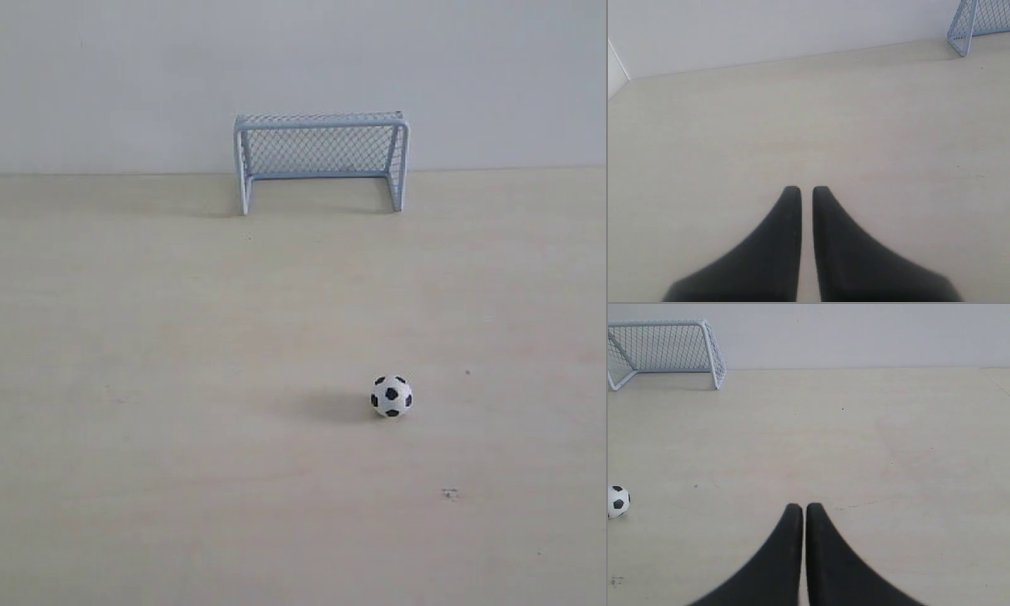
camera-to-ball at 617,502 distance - 326mm
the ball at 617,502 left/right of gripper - Left
